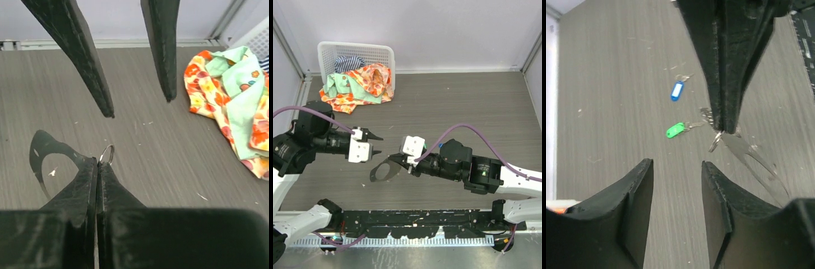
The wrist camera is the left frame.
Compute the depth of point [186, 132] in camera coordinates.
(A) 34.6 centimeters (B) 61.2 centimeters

B

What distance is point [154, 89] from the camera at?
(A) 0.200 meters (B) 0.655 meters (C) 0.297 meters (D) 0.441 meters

B

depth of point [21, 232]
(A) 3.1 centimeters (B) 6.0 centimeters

A

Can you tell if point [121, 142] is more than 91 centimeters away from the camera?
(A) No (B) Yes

A

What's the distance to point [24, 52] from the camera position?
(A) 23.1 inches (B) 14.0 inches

A

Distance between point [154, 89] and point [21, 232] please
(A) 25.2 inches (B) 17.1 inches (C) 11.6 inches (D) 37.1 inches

A

